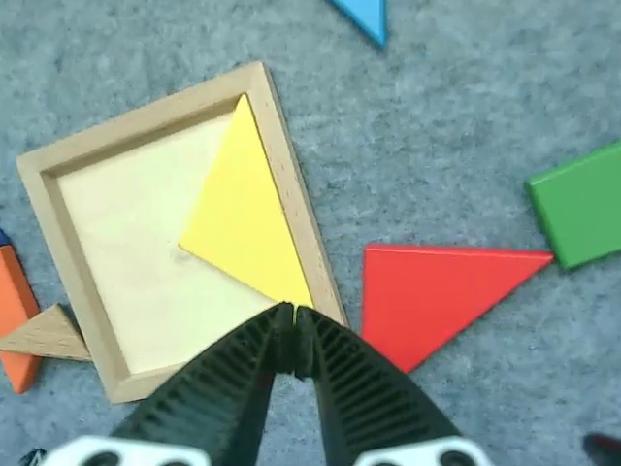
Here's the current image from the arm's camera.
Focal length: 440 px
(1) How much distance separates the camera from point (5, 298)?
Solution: 20.5 cm
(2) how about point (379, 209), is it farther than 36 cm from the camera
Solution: No
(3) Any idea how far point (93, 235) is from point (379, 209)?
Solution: 12.8 cm
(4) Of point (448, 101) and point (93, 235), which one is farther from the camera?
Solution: Point (93, 235)
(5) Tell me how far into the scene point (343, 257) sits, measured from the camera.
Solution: 17.8 cm
